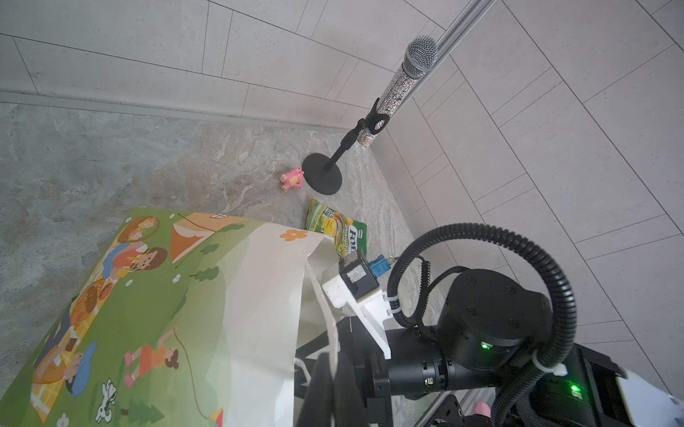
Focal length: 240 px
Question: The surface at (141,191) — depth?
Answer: Around 0.390 metres

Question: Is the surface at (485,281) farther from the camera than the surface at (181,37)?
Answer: No

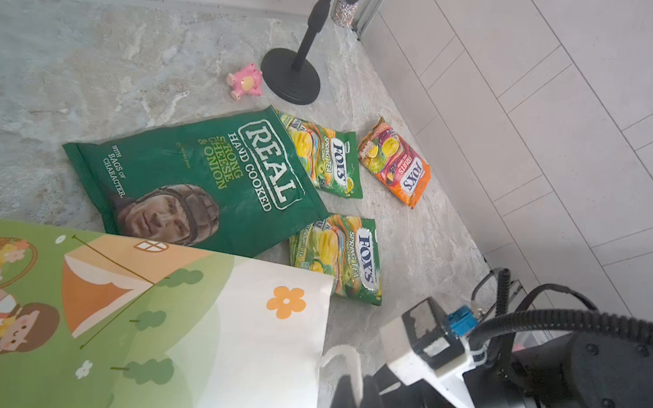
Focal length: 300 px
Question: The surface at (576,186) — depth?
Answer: Around 0.534 metres

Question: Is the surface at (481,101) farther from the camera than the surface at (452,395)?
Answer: Yes

